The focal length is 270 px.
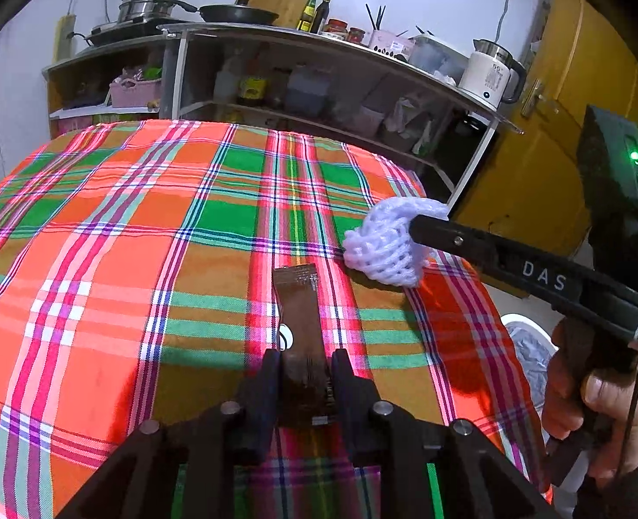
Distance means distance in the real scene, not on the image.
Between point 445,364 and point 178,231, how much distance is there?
7.83 inches

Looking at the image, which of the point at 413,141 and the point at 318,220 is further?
the point at 413,141

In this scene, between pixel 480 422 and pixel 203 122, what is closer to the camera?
pixel 480 422

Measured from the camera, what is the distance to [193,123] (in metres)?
0.302

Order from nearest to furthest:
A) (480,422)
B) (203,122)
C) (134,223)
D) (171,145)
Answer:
(480,422) → (134,223) → (171,145) → (203,122)

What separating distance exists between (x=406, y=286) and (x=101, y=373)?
0.189m

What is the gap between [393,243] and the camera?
0.524 feet

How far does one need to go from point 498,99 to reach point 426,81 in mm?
242

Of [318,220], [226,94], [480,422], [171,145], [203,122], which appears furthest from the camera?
[226,94]

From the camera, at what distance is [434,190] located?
3.468 feet

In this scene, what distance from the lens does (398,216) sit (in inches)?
6.39

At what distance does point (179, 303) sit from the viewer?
127mm

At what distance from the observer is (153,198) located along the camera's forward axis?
7.17 inches

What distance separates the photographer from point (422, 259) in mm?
171

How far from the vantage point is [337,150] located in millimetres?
353

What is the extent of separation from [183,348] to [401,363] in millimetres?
119

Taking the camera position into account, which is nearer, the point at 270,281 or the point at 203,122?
the point at 270,281

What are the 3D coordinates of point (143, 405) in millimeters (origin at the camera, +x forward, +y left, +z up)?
(85, 77, -62)

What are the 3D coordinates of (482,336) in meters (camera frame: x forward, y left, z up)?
(0.176, -0.131, -0.057)

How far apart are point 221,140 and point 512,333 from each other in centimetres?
47.3

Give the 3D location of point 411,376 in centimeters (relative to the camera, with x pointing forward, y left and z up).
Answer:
(13.7, -5.4, -6.6)

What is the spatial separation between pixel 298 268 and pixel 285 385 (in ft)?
0.237

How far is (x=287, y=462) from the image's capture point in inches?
3.48
